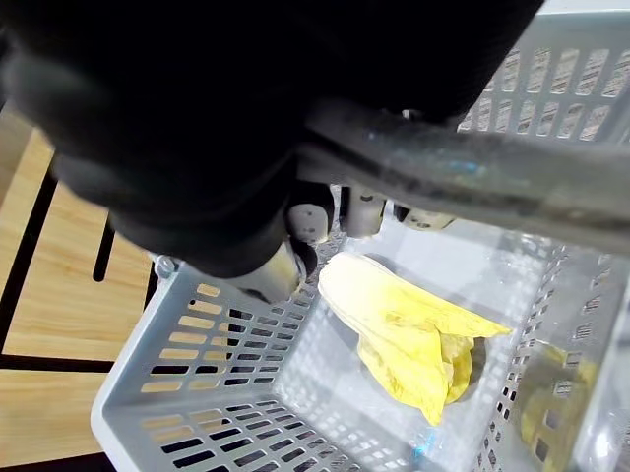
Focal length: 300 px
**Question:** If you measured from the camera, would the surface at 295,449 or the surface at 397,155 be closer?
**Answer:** The surface at 397,155.

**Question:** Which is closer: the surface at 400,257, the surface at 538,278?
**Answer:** The surface at 538,278.

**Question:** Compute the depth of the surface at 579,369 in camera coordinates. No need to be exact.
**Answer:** 12 centimetres.

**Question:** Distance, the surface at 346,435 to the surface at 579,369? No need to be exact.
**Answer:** 24 centimetres.

